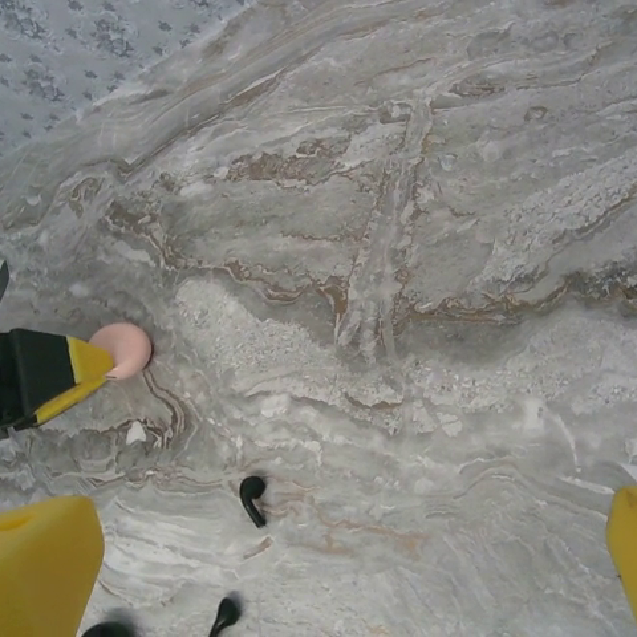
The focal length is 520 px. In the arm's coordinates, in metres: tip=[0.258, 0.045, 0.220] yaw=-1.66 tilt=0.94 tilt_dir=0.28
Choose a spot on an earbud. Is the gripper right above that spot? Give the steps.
Earbud: at (254, 487)
Where the gripper would land: (535, 526)
Offset right in the image ≈ -0.173 m
Offset up in the image ≈ 0.026 m
Image right, in the arm's axes = (cos(yaw), sin(yaw)) = (cos(-1.66), sin(-1.66)) = (-0.089, -0.996)
Image up, in the arm's axes = (-sin(yaw), cos(yaw)) = (0.996, -0.089)
Move = offset right × image right + offset up × image up = -0.173 × (-0.089, -0.996) + 0.026 × (0.996, -0.089) = (0.041, 0.170) m
Target = tip + move = (0.258, 0.045) + (0.041, 0.170) = (0.299, 0.215) m
Distance to move = √(0.041² + 0.170²) = 0.175 m
Lined up (within 0.02 m)? 0.175 ≥ 0.02, so no
